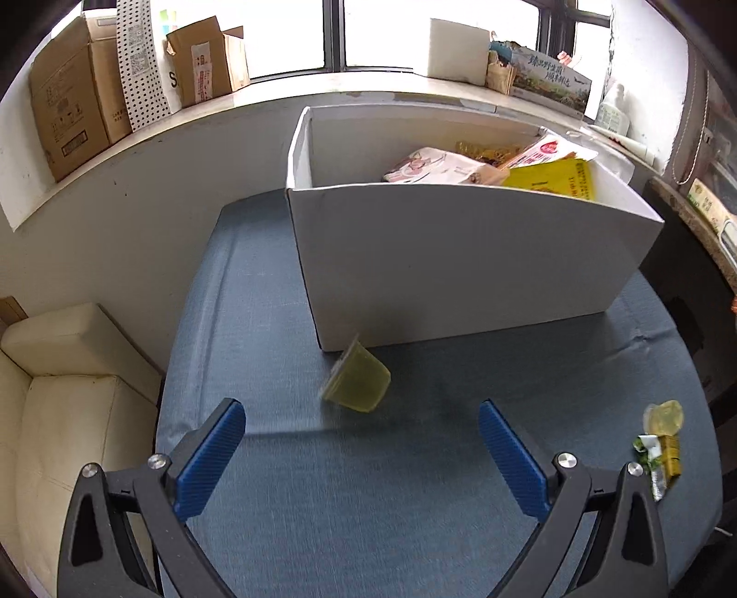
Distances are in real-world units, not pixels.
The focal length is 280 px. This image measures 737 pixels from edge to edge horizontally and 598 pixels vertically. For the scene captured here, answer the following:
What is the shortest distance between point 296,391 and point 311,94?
314 mm

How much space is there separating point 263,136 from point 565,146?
34.8cm

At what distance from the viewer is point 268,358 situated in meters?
0.190

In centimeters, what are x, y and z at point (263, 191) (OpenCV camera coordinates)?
(-13.5, -17.1, 33.6)

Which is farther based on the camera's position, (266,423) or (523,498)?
(266,423)

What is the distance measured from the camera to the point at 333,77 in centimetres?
42.8

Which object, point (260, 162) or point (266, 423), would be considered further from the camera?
point (260, 162)

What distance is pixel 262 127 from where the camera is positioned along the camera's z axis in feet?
0.865

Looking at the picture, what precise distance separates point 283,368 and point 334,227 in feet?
0.361

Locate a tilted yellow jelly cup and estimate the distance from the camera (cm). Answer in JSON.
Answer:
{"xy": [359, 382], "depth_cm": 15.8}

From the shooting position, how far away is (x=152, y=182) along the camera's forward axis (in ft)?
0.899

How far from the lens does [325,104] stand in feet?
0.835

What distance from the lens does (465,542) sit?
11.6cm

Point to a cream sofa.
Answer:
(60, 391)

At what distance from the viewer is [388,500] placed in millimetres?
135

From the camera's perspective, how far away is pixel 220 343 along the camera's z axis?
0.197 m

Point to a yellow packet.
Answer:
(671,457)

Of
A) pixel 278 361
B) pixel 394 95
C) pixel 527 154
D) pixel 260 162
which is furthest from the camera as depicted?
pixel 260 162

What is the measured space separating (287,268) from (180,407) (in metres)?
0.149

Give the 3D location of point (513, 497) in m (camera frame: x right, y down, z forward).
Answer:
(0.091, 0.109, 0.129)
